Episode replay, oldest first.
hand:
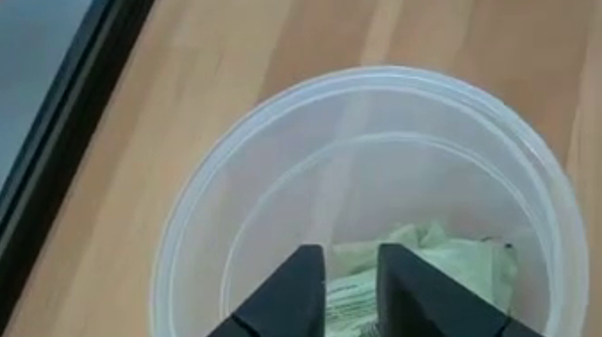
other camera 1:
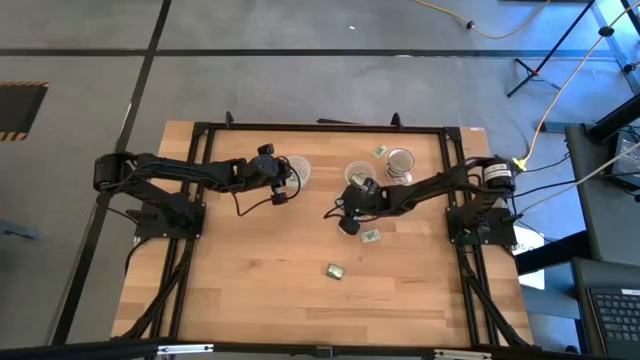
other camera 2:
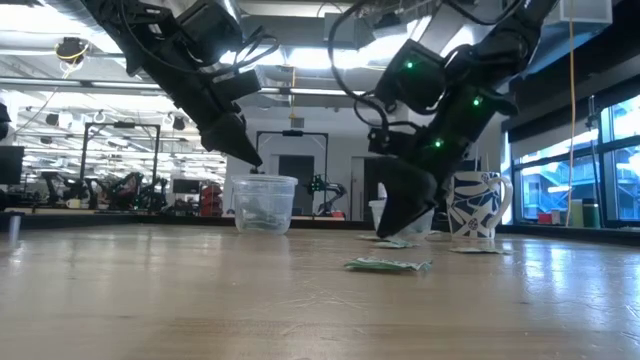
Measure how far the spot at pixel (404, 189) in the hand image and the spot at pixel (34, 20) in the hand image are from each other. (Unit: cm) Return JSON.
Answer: {"estimate_cm": 211.9}
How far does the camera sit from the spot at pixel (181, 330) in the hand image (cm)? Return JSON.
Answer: {"estimate_cm": 15.5}
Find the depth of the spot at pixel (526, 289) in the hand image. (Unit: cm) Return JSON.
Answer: {"estimate_cm": 19.7}
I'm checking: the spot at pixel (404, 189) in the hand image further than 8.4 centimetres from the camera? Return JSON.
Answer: {"estimate": true}
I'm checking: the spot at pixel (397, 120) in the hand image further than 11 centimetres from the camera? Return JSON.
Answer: {"estimate": true}
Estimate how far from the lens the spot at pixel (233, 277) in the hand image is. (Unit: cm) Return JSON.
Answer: {"estimate_cm": 17.7}
